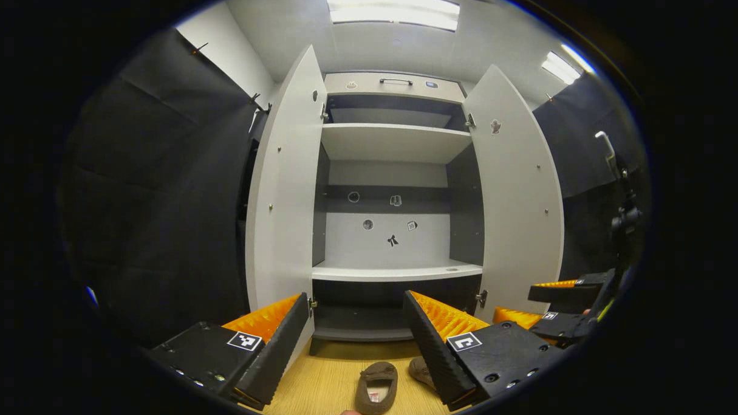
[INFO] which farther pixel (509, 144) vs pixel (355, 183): Pixel (355, 183)
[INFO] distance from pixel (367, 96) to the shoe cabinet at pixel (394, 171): 34.8 cm
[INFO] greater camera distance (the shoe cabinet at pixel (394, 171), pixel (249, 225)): The shoe cabinet at pixel (394, 171)
